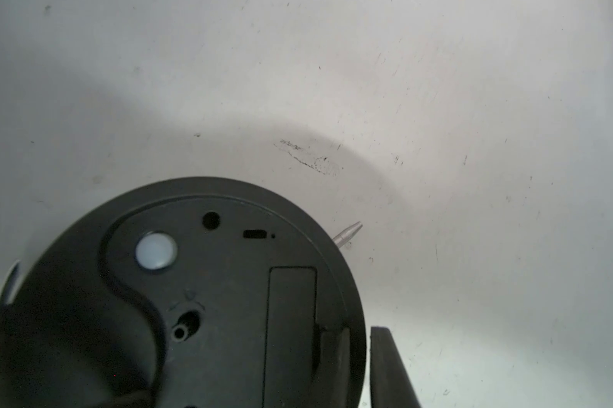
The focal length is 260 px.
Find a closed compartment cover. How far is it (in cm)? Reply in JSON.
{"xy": [293, 329], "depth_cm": 9.6}
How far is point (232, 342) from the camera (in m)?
0.095
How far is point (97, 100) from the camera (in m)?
0.132
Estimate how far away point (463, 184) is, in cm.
15.9
